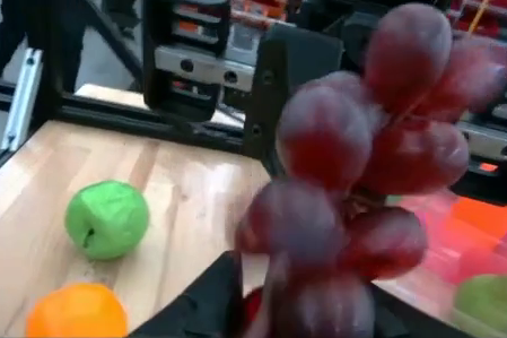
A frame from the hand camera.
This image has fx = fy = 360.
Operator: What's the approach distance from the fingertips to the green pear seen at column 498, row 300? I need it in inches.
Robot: 8.3
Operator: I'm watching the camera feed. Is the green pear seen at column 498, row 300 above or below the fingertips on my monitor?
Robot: below
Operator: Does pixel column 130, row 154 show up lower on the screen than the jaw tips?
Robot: no
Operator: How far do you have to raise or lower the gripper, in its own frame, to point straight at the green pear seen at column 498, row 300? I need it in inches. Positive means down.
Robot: 6.7
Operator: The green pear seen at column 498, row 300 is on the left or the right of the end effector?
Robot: right
